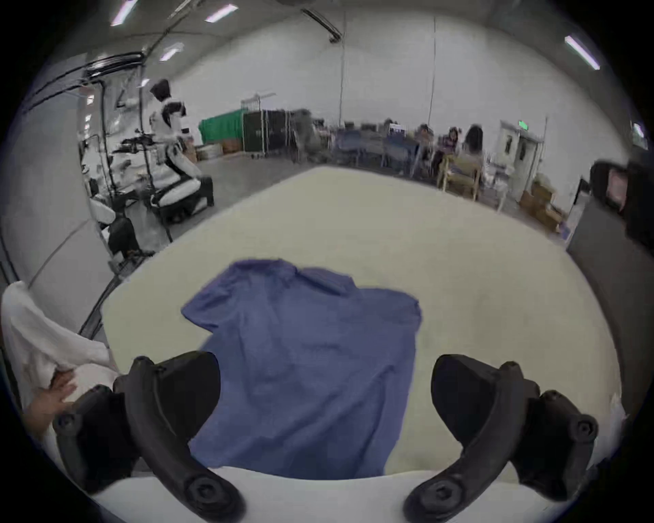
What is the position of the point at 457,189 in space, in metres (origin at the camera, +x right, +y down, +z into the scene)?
(2.206, -1.231, 2.650)

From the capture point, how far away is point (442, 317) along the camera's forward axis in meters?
0.33

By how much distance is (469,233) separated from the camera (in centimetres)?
60.9

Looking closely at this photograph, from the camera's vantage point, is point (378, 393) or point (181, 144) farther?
point (181, 144)

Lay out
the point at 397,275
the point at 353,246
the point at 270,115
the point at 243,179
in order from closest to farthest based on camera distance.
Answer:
the point at 397,275, the point at 353,246, the point at 243,179, the point at 270,115

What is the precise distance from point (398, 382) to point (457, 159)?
2.87 m

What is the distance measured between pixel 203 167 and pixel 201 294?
561.2 centimetres

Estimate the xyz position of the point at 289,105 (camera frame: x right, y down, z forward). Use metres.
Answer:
(-1.259, -5.219, 4.965)

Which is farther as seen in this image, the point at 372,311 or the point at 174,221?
the point at 174,221

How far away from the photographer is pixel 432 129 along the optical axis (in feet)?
12.85

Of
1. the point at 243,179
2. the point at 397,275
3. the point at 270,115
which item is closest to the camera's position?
the point at 397,275

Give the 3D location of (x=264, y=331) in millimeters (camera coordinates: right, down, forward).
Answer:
(-103, 113, 293)

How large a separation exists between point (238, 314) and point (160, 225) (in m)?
2.17

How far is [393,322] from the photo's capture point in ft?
1.04

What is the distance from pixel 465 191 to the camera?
2.53 meters

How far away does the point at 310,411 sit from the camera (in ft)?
0.66

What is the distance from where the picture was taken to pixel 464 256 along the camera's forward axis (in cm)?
48.8

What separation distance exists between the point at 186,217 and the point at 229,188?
104.7 centimetres

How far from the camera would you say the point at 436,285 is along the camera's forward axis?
0.40 m

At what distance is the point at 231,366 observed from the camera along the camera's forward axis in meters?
0.24

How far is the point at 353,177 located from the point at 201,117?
9.93 meters

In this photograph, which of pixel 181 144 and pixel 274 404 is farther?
pixel 181 144

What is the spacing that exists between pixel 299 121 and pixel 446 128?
3.91m
